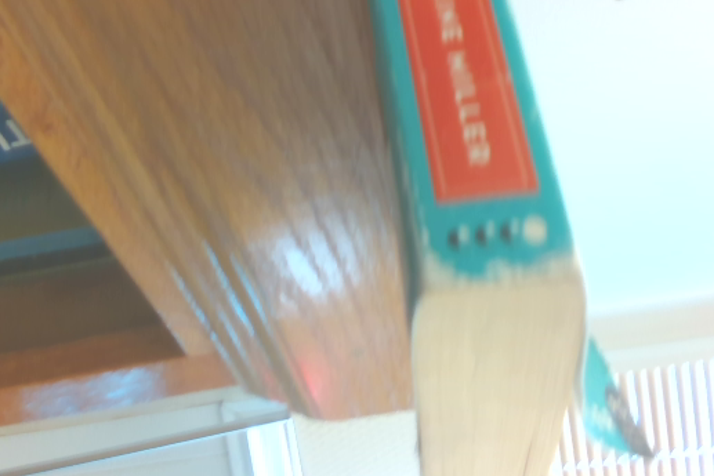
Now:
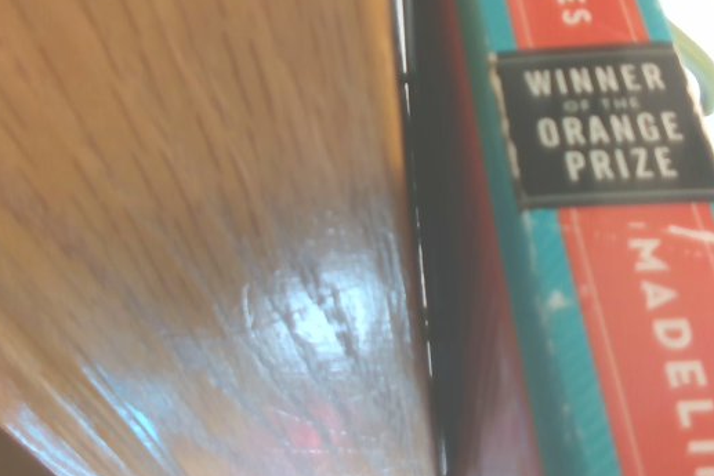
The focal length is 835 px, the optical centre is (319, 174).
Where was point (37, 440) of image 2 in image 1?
[109, 223]
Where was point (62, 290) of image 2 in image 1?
[147, 18]
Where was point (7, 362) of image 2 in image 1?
[97, 120]
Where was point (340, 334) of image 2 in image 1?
[327, 38]
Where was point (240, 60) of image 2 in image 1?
out of view
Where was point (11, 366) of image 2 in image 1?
[100, 123]
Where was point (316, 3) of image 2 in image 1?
out of view
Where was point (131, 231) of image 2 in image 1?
out of view
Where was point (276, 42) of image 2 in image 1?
out of view
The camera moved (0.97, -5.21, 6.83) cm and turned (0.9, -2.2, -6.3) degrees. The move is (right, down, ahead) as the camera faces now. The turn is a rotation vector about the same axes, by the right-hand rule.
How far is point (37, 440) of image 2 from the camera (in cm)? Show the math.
Same point in image 1: (109, 223)
Lens distortion: small
Without the rotation = (109, 223) rotated by (-0.9, 2.2, 6.3) degrees = (138, 214)
Parallax in y = 214 − 440 = -226 px
Pixels from centre = 214 − 174 = 40 px
Depth = (focal length × move down − pixels from centre × move ahead) / parallax = (835 × (-5.21) − 40 × 6.83) / (-226) = (-4350.35 − 273.2) / (-226) = -4623.55 / (-226) = 20.5 cm
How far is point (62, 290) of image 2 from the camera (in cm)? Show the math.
Same point in image 1: (147, 18)
Lens distortion: small
Without the rotation = (147, 18) rotated by (-0.9, 2.2, 6.3) degrees = (198, 17)
Parallax in y = 17 − 290 = -273 px
Pixels from centre = 17 − 174 = -157 px
Depth = (focal length × move down − pixels from centre × move ahead) / parallax = (835 × (-5.21) − (-157) × 6.83) / (-273) = (-4350.35 − (-1072.31)) / (-273) = -3278.04 / (-273) = 12.0 cm
